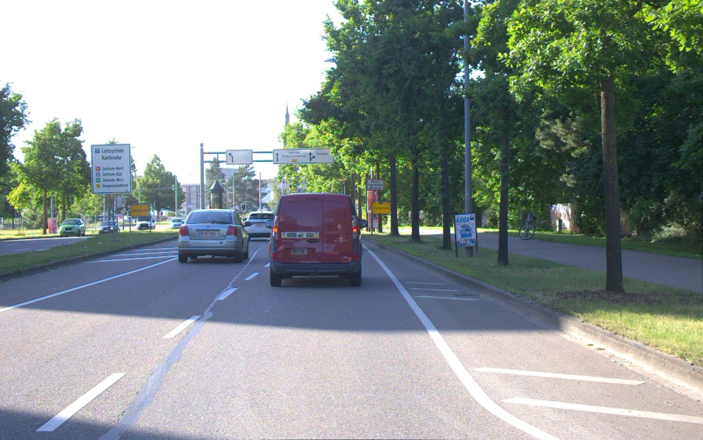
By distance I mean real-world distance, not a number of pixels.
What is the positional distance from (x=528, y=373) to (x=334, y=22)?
157 ft

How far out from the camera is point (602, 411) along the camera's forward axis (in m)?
9.51

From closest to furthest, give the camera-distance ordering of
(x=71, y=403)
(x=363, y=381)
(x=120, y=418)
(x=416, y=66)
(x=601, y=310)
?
(x=120, y=418), (x=71, y=403), (x=363, y=381), (x=601, y=310), (x=416, y=66)

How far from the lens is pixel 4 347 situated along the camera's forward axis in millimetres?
13359

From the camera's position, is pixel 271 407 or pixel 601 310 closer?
pixel 271 407

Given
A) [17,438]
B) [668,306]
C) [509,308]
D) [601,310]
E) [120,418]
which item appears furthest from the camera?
[509,308]

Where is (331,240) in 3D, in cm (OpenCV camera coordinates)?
(-33, 46, 2287)

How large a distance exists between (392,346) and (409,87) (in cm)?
2581

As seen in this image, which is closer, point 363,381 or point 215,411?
point 215,411

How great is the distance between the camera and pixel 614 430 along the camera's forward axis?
28.8ft

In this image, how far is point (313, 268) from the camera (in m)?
22.9

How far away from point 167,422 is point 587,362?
508 cm

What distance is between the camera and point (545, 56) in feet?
61.6

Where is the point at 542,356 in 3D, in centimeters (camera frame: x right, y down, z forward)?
(198, 143, 1282)

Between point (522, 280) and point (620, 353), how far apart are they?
10222mm

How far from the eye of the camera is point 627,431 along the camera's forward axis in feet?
28.2

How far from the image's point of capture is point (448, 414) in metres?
9.35

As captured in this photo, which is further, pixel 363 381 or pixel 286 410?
pixel 363 381

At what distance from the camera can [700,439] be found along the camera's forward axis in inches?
331

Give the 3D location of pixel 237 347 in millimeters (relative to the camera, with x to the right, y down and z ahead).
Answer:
(-1221, 1426, 13687)

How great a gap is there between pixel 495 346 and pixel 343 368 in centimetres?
252

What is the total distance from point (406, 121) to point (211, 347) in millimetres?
34549

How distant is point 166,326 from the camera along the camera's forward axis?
52.4 feet
